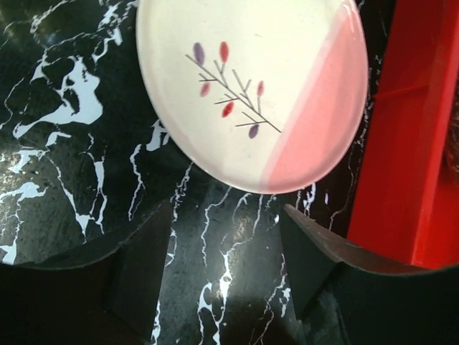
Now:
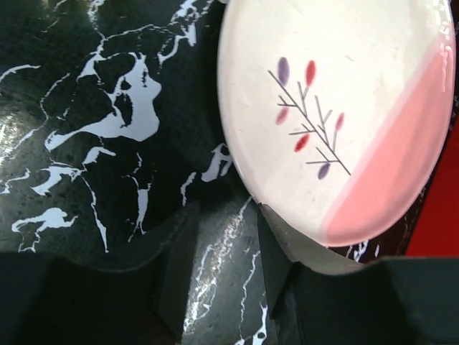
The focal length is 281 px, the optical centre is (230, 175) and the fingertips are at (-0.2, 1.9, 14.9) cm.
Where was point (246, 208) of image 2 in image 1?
[190, 170]
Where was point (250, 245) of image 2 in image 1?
[201, 201]
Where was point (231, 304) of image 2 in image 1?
[193, 252]
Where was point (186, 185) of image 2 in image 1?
[134, 155]
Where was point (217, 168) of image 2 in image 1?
[159, 139]
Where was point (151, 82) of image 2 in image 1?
[90, 77]
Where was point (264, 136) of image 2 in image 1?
[192, 107]
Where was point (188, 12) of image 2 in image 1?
[111, 19]
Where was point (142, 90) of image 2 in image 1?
[84, 84]
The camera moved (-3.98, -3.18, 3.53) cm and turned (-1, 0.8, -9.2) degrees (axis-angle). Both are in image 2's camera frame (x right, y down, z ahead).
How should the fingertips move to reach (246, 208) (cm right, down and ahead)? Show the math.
In image 1: (190, 170)
Lens distortion: small
Without the rotation = (190, 170) rotated by (1, -0.8, 9.2) degrees = (188, 158)
Shift in x = 188 − 246 = -58 px
Pixels from centre = 188 − 230 = -42 px
Depth = (focal length × move right − pixels from centre × move ahead) ÷ shift = (281 × (-3.98) − (-42) × 3.53) ÷ (-58) = (-1118.38 − (-148.26)) ÷ (-58) = -970.12 ÷ (-58) = 16.7 cm
Right of the camera = (x − centre x) × depth ÷ focal length = (246 − 230) × 16.7 ÷ 281 = 1.0 cm
Down from the camera = (y − centre y) × depth ÷ focal length = (208 − 175) × 16.7 ÷ 281 = 2.0 cm
Offset = (right, down, depth) − fingertips = (1.0, 2.0, 16.7) − (-0.2, 1.9, 14.9) = (1.2, 0.1, 1.8) cm
Between the fingers? maybe
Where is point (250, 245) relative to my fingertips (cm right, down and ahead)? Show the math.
In image 1: (201, 201)
Lens distortion: small
Without the rotation = (201, 201) rotated by (1, -0.8, 9.2) degrees = (194, 191)
Shift in x = 194 − 250 = -56 px
Pixels from centre = 194 − 230 = -36 px
Depth = (focal length × move right − pixels from centre × move ahead) ÷ shift = (281 × (-3.98) − (-36) × 3.53) ÷ (-56) = (-1118.38 − (-127.08)) ÷ (-56) = -991.3 ÷ (-56) = 17.7 cm
Right of the camera = (x − centre x) × depth ÷ focal length = (250 − 230) × 17.7 ÷ 281 = 1.3 cm
Down from the camera = (y − centre y) × depth ÷ focal length = (245 − 175) × 17.7 ÷ 281 = 4.4 cm
Offset = (right, down, depth) − fingertips = (1.3, 4.4, 17.7) − (-0.2, 1.9, 14.9) = (1.5, 2.5, 2.8) cm
Between the fingers? no
